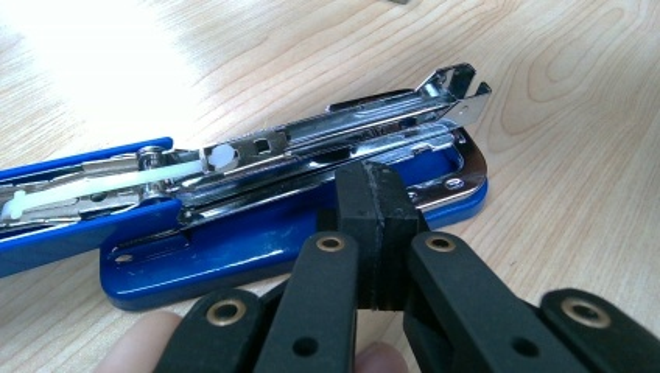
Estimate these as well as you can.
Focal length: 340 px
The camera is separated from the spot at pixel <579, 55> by 18.5 cm.
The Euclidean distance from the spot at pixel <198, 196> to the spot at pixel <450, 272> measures 7.0 cm.
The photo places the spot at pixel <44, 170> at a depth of 9.1 cm.
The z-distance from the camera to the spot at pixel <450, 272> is 6.3 cm.
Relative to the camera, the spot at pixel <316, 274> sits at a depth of 6.3 cm.
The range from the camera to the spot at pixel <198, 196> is 9.6 cm.
